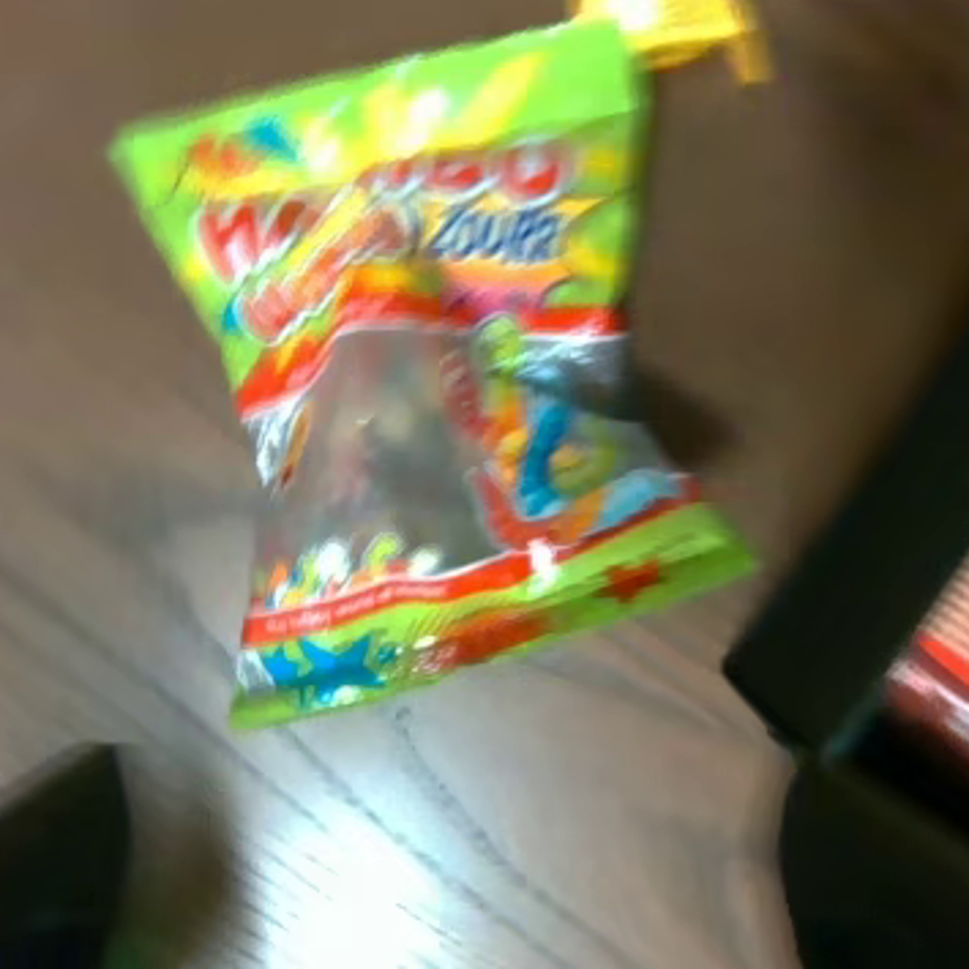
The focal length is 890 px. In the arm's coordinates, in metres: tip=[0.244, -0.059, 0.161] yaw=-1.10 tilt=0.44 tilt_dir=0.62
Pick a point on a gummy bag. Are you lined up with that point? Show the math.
Gummy bag: pixel (388, 206)
Going straight down, the gripper lands at: (476, 606)
Error right in the picture ≈ -0.026 m
Error up in the picture ≈ 0.105 m
Picture right, in the arm's axes = (cos(yaw), sin(yaw)) = (cos(-1.10), sin(-1.10)) = (0.454, -0.891)
Picture up, in the arm's axes = (-sin(yaw), cos(yaw)) = (0.891, 0.454)
Move = error right × picture right + error up × picture up = -0.026 × (0.454, -0.891) + 0.105 × (0.891, 0.454) = (0.082, 0.071) m
New position = tip + move = (0.244, -0.059) + (0.082, 0.071) = (0.326, 0.012) m
Length of the move = √(0.082² + 0.071²) = 0.108 m
Lined up (within 0.02 m)? 0.108 ≥ 0.02, so no
